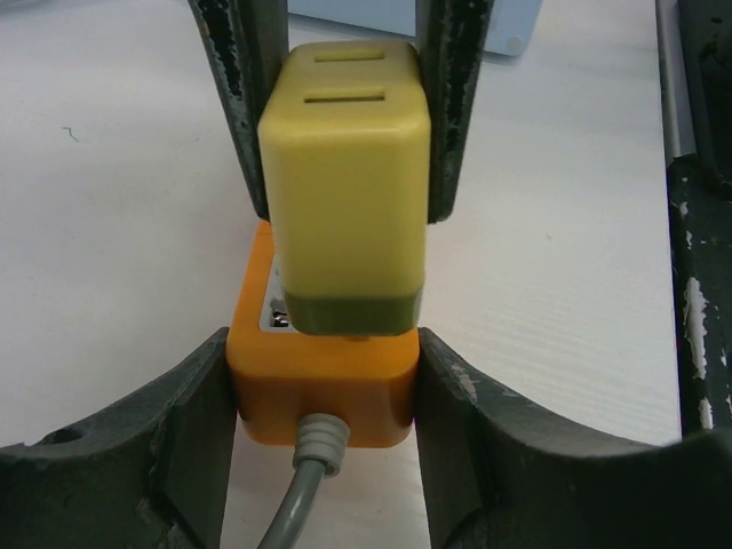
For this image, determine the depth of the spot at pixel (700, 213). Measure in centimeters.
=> 24.0 centimeters
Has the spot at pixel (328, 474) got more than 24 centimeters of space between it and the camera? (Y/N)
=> N
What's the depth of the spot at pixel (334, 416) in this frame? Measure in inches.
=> 4.9 inches
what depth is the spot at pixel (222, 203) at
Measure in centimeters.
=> 23.6 centimeters
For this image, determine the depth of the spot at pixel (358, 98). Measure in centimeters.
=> 7.8 centimeters
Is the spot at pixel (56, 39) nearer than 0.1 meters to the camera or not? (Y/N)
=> N
